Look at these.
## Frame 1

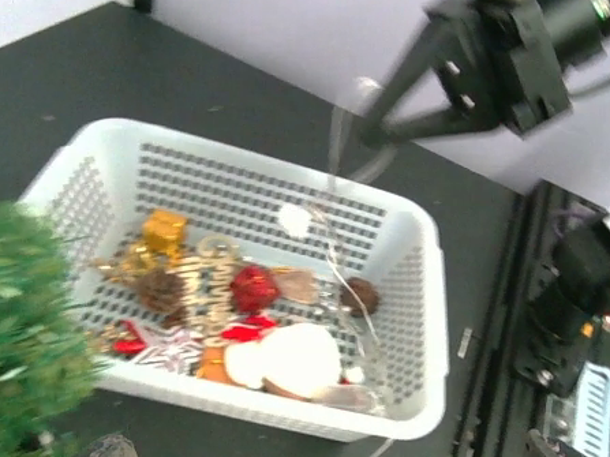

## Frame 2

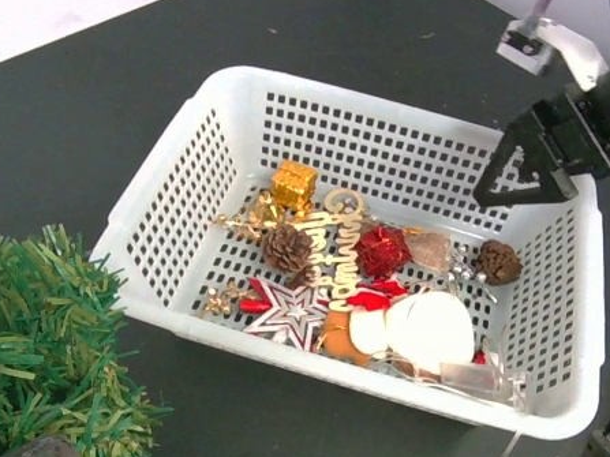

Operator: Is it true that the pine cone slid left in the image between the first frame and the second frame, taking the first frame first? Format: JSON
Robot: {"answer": "no"}
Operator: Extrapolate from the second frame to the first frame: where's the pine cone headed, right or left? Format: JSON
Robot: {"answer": "left"}
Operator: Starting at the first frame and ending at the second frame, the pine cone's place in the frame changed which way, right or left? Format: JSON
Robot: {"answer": "right"}
